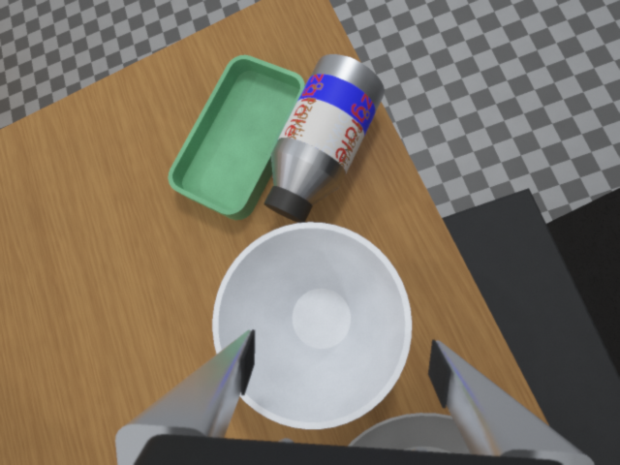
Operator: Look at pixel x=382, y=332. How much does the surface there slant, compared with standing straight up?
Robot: 30°
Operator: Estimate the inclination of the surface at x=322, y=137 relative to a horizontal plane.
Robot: 18°
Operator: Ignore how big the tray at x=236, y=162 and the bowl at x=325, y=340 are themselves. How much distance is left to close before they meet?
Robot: 5.0 centimetres
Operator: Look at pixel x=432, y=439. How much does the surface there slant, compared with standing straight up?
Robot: 49°
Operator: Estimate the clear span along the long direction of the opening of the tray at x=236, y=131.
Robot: 11.0 centimetres
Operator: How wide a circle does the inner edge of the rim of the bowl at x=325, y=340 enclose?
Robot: 10.3 centimetres
